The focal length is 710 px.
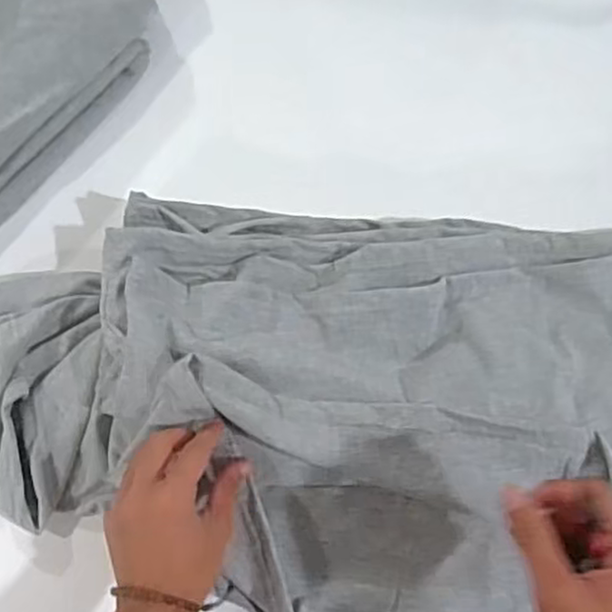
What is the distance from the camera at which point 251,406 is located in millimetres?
532

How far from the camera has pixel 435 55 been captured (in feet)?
2.64

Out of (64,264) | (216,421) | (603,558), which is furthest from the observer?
(64,264)

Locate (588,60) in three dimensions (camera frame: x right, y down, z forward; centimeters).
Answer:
(29.8, -26.4, 80.4)

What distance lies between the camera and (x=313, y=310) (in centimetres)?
59.5

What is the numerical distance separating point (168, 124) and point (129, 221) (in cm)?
14.6

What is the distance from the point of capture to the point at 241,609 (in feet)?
1.83

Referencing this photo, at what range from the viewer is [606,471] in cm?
55.2

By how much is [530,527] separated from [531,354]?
0.19m

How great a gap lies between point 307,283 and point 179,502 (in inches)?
8.74

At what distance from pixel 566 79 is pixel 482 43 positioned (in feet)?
0.32

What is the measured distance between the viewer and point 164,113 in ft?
2.30

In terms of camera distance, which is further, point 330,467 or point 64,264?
point 64,264

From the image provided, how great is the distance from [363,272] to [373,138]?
214 mm

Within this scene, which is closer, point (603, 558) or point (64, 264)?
point (603, 558)

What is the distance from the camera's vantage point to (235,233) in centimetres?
60.2

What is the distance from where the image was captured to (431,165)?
74.1 centimetres

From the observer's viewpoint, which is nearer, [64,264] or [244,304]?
[244,304]

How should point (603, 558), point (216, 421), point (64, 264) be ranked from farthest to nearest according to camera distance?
point (64, 264) > point (216, 421) > point (603, 558)

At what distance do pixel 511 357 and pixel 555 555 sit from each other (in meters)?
0.20

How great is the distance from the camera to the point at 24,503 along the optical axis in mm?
538

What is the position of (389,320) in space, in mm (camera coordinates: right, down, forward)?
(65, 11, 592)

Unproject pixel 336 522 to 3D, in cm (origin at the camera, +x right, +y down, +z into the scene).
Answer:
(2.1, 17.0, 56.4)
